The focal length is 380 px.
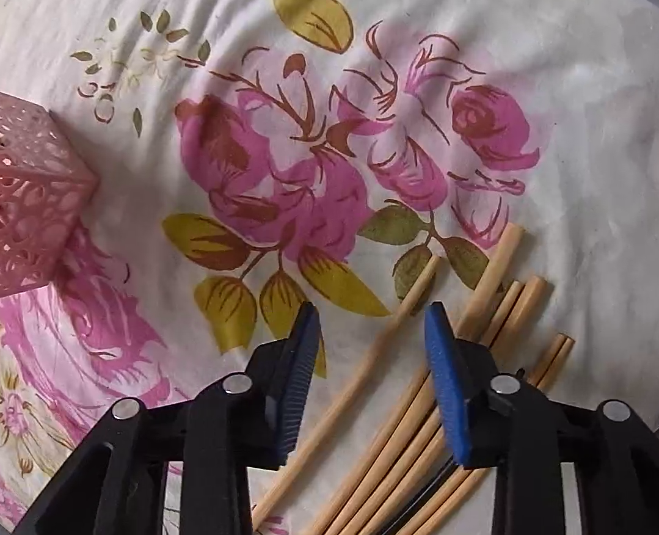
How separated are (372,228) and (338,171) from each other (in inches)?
0.99

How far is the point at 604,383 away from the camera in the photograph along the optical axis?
0.14 m

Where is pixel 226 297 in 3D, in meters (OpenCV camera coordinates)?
(-0.042, 0.013, 0.149)

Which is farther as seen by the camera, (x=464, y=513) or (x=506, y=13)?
(x=464, y=513)

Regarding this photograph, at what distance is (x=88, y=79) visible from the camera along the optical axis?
0.14 metres

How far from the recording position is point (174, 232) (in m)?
0.15

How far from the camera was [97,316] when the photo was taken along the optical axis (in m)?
0.16

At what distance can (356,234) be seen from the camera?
0.14 metres

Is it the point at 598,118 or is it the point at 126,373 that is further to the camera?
the point at 126,373

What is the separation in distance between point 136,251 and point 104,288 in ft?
0.09

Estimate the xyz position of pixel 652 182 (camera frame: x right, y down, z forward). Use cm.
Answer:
(14.9, -3.5, 12.4)

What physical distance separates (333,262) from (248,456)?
8.4cm

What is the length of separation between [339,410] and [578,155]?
0.15 m

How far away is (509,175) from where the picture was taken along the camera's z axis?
0.13 meters

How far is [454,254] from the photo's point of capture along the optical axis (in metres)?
0.14

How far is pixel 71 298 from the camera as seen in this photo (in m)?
0.16

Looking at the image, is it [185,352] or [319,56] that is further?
[185,352]

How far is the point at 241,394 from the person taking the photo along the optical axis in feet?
0.26

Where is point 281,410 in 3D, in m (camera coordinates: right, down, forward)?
(-0.011, 0.031, 0.078)

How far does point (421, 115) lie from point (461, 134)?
0.02 m

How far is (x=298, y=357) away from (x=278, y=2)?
13.7 cm
